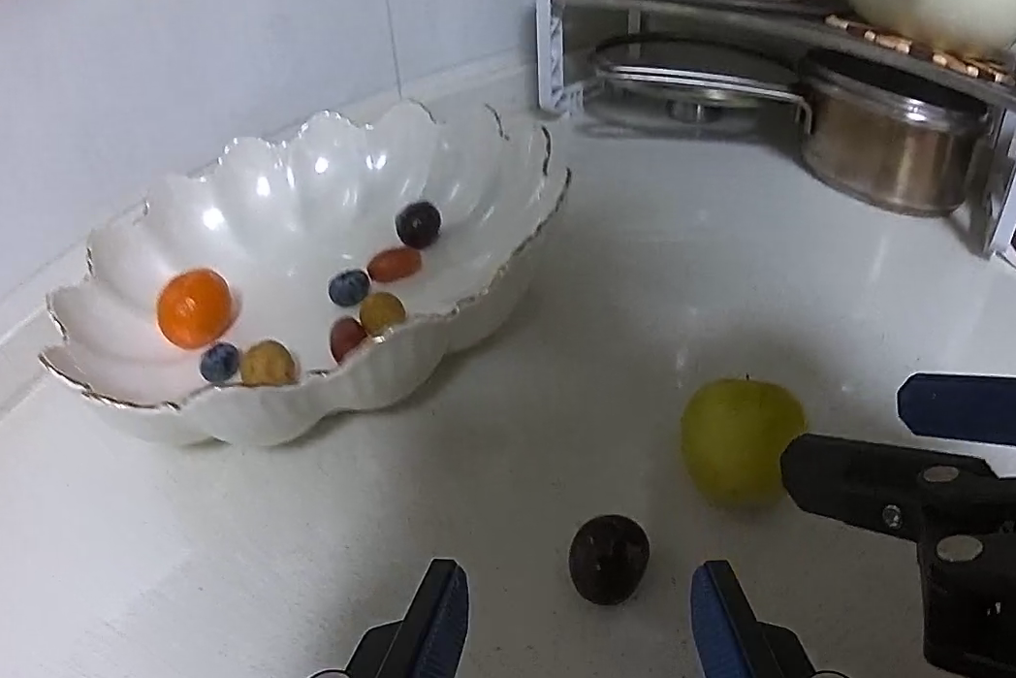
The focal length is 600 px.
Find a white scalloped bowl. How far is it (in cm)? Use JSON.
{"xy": [354, 396], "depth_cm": 20.9}
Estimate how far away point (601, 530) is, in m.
0.19
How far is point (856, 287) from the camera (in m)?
0.32
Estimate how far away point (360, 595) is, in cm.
19.9
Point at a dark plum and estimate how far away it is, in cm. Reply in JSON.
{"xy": [608, 558], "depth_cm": 18.7}
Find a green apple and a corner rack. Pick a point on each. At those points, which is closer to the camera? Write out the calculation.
Green apple: at (742, 441), depth ≈ 19.5 cm
Corner rack: at (790, 17), depth ≈ 33.6 cm
Comparison: 19.5 < 33.6
Closer to the camera: green apple
